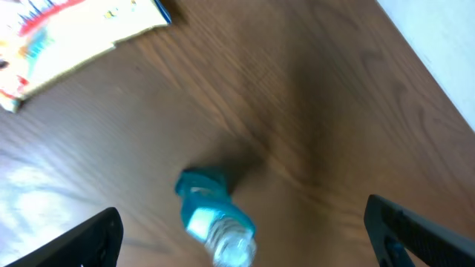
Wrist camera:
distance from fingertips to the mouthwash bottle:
10.7 cm.
